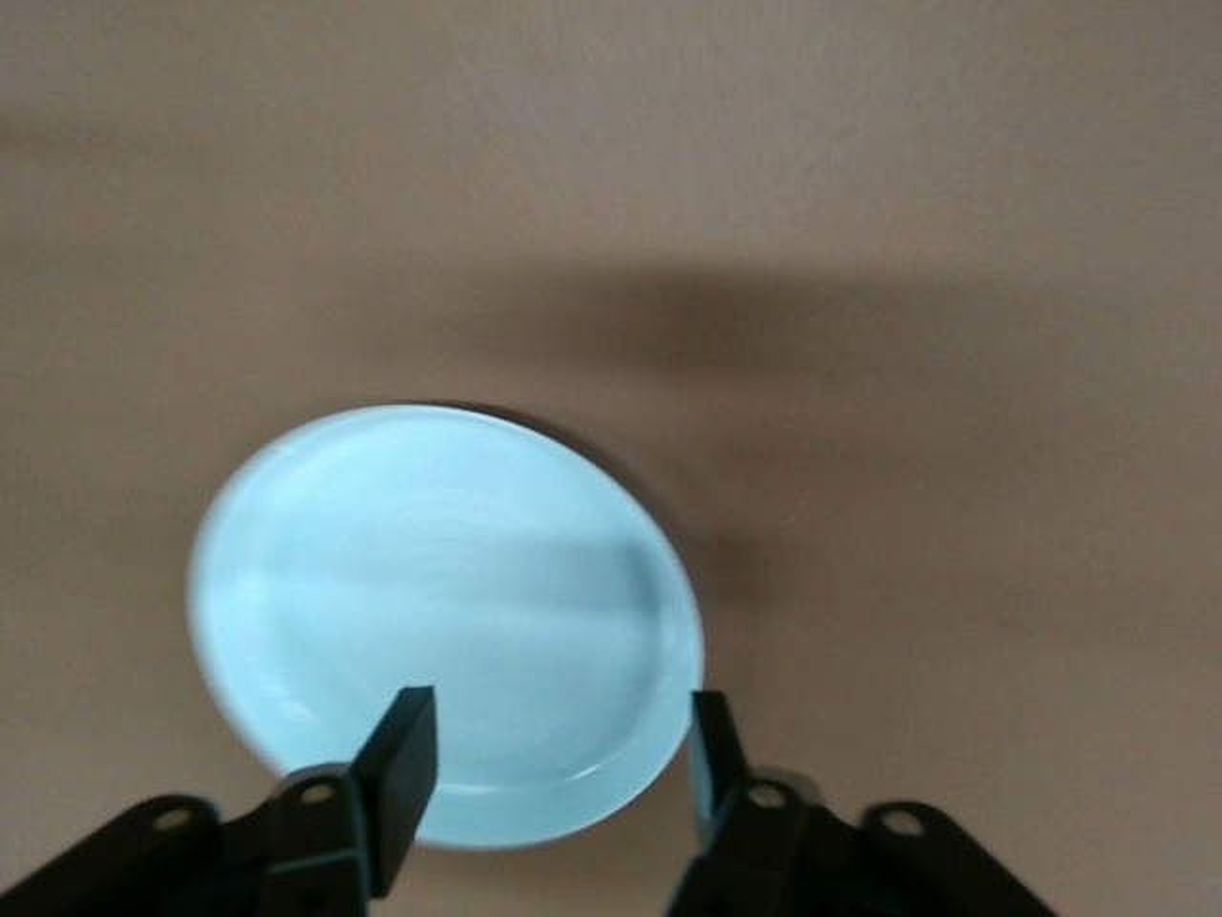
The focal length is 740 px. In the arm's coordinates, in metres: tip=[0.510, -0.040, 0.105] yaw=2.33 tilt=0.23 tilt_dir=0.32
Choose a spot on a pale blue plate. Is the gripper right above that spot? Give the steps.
Pale blue plate: at (396, 545)
Spot straight below the gripper: (610, 536)
Gap right in the picture ≈ -0.080 m
Gap up in the picture ≈ -0.006 m
Picture right, in the arm's axes = (cos(yaw), sin(yaw)) = (cos(2.33), sin(2.33)) = (-0.688, 0.725)
Picture up, in the arm's axes = (-sin(yaw), cos(yaw)) = (-0.725, -0.688)
Move = gap right * picture right + gap up * picture up = -0.080 * (-0.688, 0.725) + (-0.006) * (-0.725, -0.688) = (0.059, -0.054) m
New position = tip + move = (0.510, -0.040) + (0.059, -0.054) = (0.569, -0.094) m
Length of the move = sqrt(0.059^2 + (-0.054)^2) = 0.080 m
Lined up (within 0.02 m)? 0.080 >= 0.02, so no
